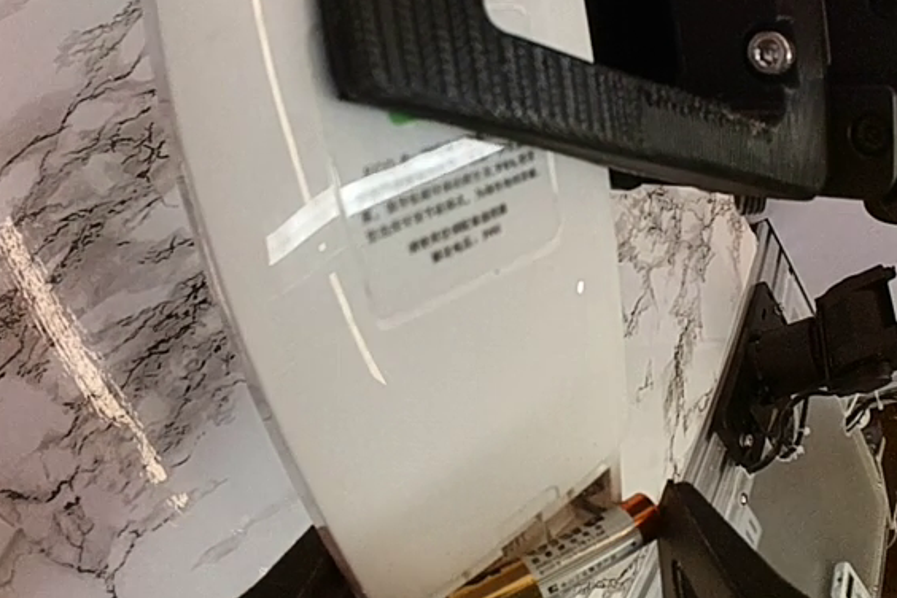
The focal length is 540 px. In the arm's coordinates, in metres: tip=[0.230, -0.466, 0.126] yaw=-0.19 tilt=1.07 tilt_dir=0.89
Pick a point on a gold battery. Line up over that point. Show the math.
Gold battery: at (566, 562)
Going straight down, the gripper lands at: (516, 514)
Offset right in the picture: about 0.002 m
Offset up in the picture: about -0.009 m
Picture right, in the arm's axes = (cos(yaw), sin(yaw)) = (cos(-0.19), sin(-0.19)) = (0.982, -0.189)
Picture up, in the arm's axes = (-sin(yaw), cos(yaw)) = (0.189, 0.982)
Move = offset right * picture right + offset up * picture up = 0.002 * (0.982, -0.189) + (-0.009) * (0.189, 0.982) = (0.000, -0.009) m
Goal = tip + move = (0.230, -0.466) + (0.000, -0.009) = (0.230, -0.475) m
Distance to move = sqrt(0.000^2 + (-0.009)^2) = 0.009 m
Lined up before the move (within 0.02 m)? 0.009 < 0.02, so yes
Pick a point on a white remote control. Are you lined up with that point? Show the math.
White remote control: at (452, 320)
Going straight down, the gripper lands at: (516, 514)
Offset right in the picture: about -0.037 m
Offset up in the picture: about 0.023 m
Picture right, in the arm's axes = (cos(yaw), sin(yaw)) = (cos(-0.19), sin(-0.19)) = (0.982, -0.189)
Picture up, in the arm's axes = (-sin(yaw), cos(yaw)) = (0.189, 0.982)
Move = offset right * picture right + offset up * picture up = -0.037 * (0.982, -0.189) + 0.023 * (0.189, 0.982) = (-0.032, 0.030) m
Goal = tip + move = (0.230, -0.466) + (-0.032, 0.030) = (0.198, -0.436) m
Distance to move = sqrt((-0.032)^2 + 0.030^2) = 0.044 m
Lined up (within 0.02 m)? 0.044 >= 0.02, so no
